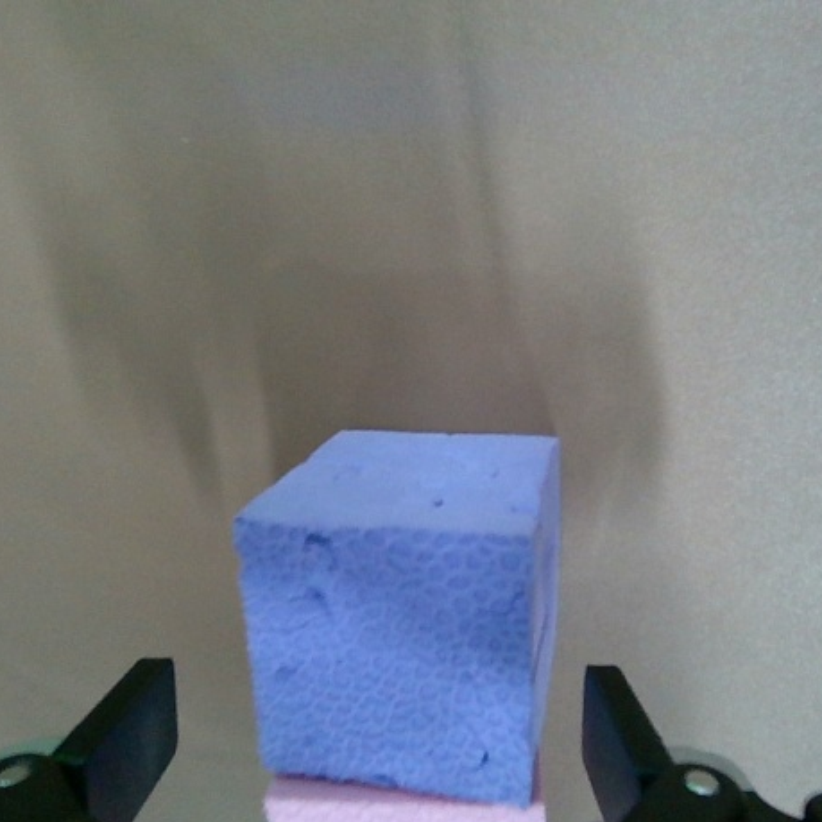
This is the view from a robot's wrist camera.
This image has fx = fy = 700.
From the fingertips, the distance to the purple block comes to 0.048m.
